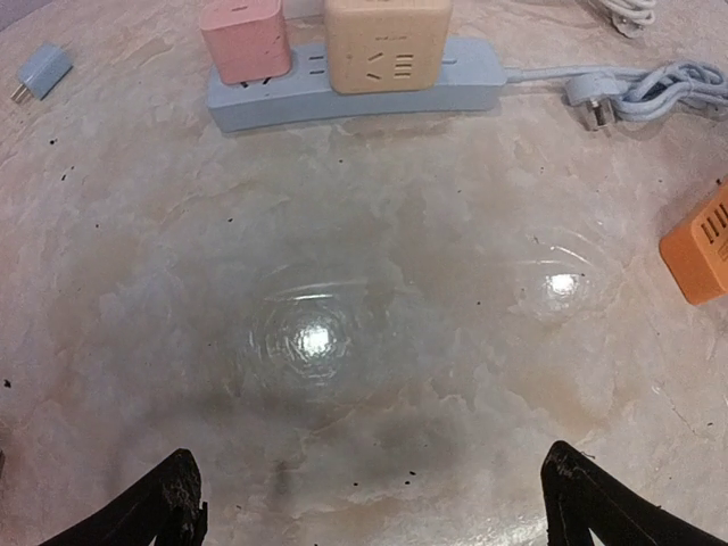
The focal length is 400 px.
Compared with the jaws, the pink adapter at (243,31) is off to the left.
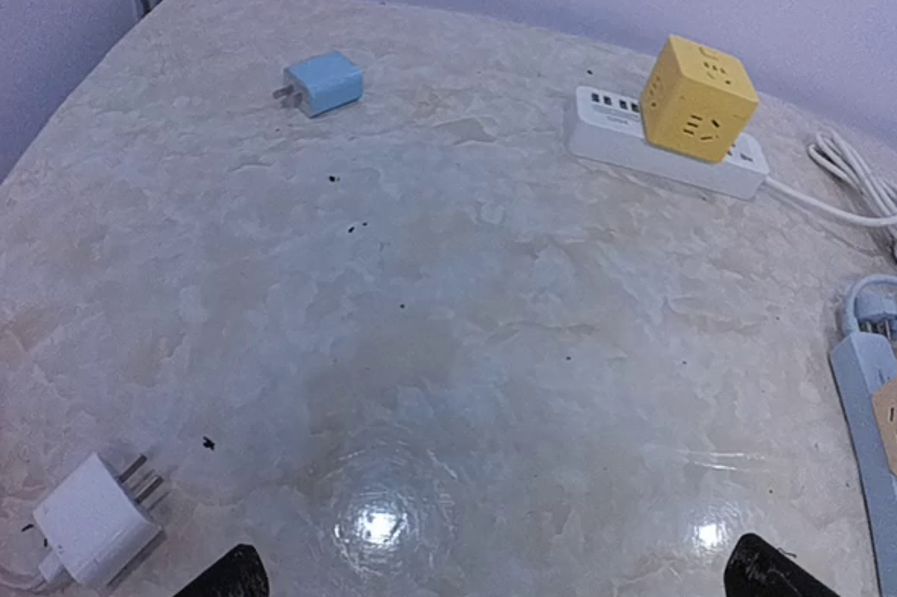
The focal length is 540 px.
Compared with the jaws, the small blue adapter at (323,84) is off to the left.
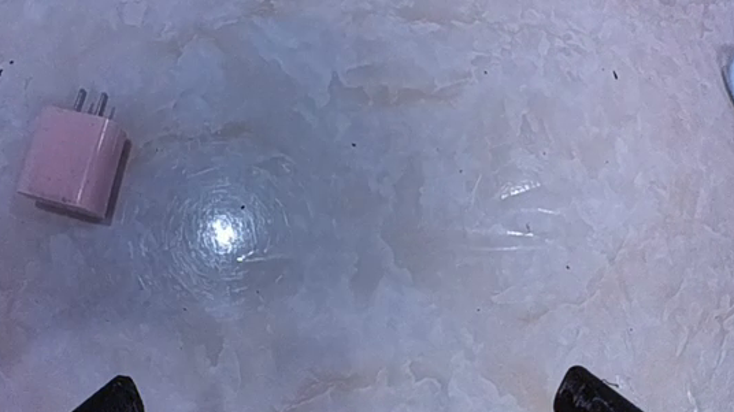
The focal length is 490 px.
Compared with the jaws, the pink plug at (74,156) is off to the left.
